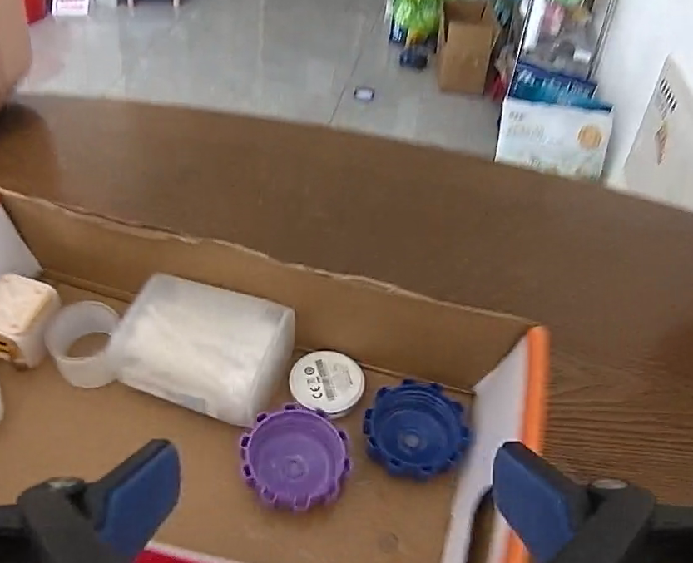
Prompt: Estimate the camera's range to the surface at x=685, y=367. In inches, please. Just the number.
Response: 14.3

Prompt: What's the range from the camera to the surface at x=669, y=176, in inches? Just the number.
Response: 42.6

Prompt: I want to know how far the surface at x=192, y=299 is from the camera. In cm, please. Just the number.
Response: 31.5

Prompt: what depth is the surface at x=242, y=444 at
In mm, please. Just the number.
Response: 283

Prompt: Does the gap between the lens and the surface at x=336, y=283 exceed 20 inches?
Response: no

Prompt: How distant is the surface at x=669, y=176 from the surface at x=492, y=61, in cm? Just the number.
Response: 107.7

